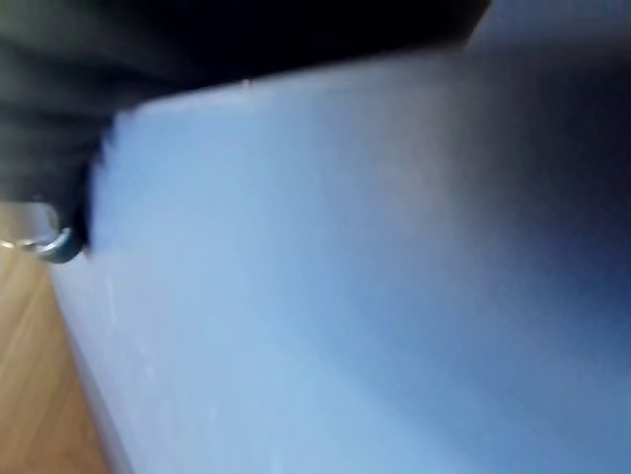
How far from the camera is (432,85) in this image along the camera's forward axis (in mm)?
34

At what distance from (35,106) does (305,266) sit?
0.13 m

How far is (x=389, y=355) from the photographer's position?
54mm

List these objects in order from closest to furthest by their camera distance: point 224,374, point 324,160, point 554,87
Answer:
1. point 554,87
2. point 324,160
3. point 224,374

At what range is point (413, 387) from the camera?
0.169 ft

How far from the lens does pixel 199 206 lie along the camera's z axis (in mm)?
91

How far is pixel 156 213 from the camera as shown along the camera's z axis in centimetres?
10.9

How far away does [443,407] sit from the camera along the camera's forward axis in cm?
4.8

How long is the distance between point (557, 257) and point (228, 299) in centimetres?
8.7

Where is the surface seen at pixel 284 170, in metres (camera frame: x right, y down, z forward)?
(-0.005, -0.017, 0.064)

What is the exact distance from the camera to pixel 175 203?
0.10 m

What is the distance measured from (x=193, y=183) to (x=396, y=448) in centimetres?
8.6

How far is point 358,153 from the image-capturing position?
5.2cm

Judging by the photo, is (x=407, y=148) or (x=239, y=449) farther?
(x=239, y=449)

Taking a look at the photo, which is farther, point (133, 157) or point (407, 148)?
point (133, 157)

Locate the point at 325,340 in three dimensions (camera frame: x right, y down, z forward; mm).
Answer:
(4, 19, 64)

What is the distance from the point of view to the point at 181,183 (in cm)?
9.6

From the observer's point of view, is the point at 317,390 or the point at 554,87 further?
the point at 317,390

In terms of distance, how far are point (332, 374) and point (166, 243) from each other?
0.254 feet

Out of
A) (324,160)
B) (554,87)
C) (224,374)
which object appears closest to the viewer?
(554,87)

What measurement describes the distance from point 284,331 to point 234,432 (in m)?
0.05

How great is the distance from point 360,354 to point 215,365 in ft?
0.20

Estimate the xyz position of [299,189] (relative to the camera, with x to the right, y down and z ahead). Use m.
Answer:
(-0.002, -0.013, 0.062)
